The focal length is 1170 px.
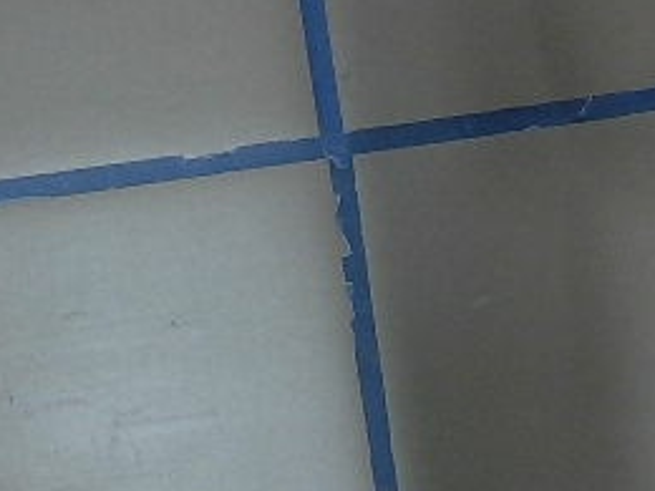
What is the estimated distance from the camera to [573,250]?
491mm

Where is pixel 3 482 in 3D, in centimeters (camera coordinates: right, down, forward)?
(-13.9, 10.2, 50.4)

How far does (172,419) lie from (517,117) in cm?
19.4

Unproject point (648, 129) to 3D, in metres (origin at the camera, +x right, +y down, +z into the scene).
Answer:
(0.134, -0.048, 0.484)

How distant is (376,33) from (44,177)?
0.149 metres

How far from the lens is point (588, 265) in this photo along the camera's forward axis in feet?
1.613

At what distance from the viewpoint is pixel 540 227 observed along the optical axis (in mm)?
489

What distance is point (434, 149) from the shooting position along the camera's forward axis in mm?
485

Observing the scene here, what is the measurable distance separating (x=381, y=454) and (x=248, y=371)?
0.068 meters

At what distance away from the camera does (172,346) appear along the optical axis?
19.53 inches

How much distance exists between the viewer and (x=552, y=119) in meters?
0.483

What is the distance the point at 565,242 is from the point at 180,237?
0.162 meters

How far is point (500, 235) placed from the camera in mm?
490

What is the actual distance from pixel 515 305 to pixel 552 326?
19 millimetres

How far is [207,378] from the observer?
1.634 ft

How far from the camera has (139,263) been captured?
1.613 ft

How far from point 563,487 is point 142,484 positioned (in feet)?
0.597

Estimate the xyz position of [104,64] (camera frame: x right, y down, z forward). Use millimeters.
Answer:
(-91, -74, 481)
